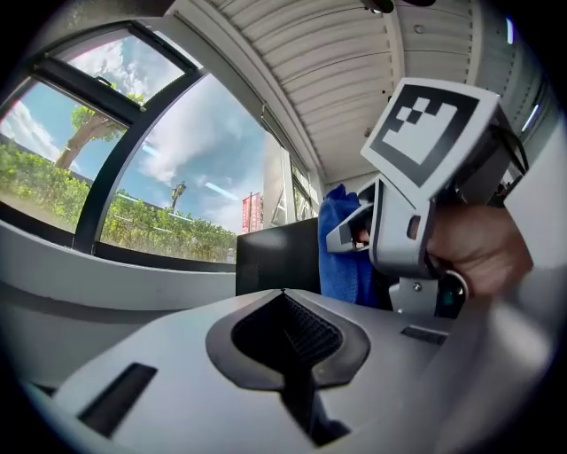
> Find how much deeper point (x=227, y=171) is than point (x=221, y=298) in this image.
That's about 68.0 cm.
> Find how much deeper point (x=221, y=248) is than point (x=392, y=145) in this image.
That's about 84.4 cm.
> Find how much deeper point (x=196, y=141) is than point (x=179, y=152) in this image.
That's about 10.9 cm.
> Estimate depth: point (x=213, y=156).
91.1 cm from the camera.
